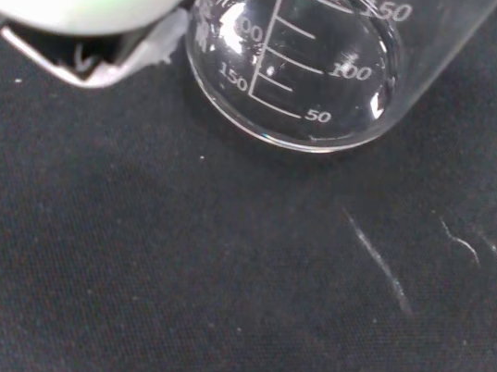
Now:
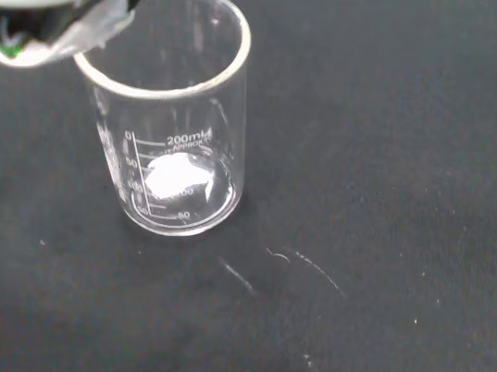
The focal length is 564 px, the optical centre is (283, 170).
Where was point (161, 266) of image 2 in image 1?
[241, 195]
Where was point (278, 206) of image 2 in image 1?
[469, 144]
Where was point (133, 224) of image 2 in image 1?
[205, 97]
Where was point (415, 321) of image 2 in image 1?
out of view
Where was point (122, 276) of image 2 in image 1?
[165, 194]
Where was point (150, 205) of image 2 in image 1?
[260, 78]
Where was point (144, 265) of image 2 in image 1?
[211, 184]
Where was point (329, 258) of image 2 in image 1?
out of view
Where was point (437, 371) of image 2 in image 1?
out of view
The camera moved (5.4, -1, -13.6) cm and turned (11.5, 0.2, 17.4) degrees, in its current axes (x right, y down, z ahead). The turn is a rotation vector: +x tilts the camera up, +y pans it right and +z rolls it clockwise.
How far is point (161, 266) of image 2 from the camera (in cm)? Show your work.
Match in image 1: (241, 195)
Lens distortion: small
With the camera's turn undone = (241, 195) rotated by (-11.5, -0.2, -17.4) degrees = (265, 322)
Shift in x = 265 - 161 = 104 px
Pixels from centre = 265 - 283 = -18 px
Depth = (focal length × move right - pixels from centre × move ahead) / shift = (564 × 5.4 - (-18) × (-13.6)) / 104 = (3045.6 - 244.8) / 104 = 2800.8 / 104 = 26.9 cm
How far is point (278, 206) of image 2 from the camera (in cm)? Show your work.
Match in image 1: (469, 144)
Lens distortion: small
With the camera's turn undone = (469, 144) rotated by (-11.5, -0.2, -17.4) degrees = (468, 202)
Shift in x = 468 - 278 = 190 px
Pixels from centre = 468 - 283 = 185 px
Depth = (focal length × move right - pixels from centre × move ahead) / shift = (564 × 5.4 - 185 × (-13.6)) / 190 = (3045.6 - (-2516)) / 190 = 5561.6 / 190 = 29.3 cm
